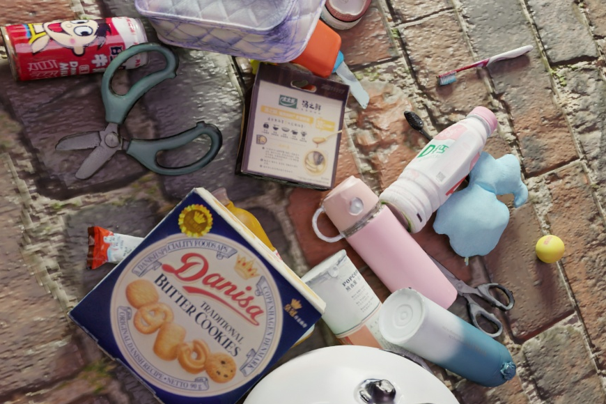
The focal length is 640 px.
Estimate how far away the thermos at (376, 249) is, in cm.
78.6
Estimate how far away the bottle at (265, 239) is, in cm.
70.8
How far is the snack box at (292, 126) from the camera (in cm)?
75.1
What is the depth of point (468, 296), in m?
0.850
